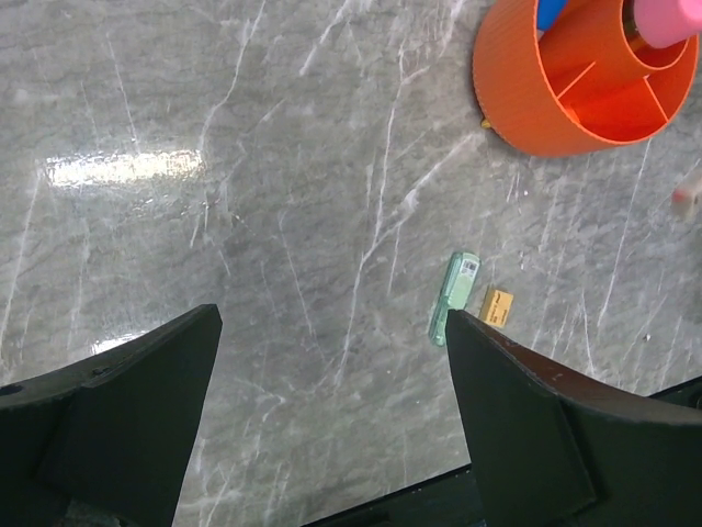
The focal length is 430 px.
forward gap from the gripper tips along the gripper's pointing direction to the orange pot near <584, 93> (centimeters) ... 23.4
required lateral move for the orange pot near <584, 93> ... right
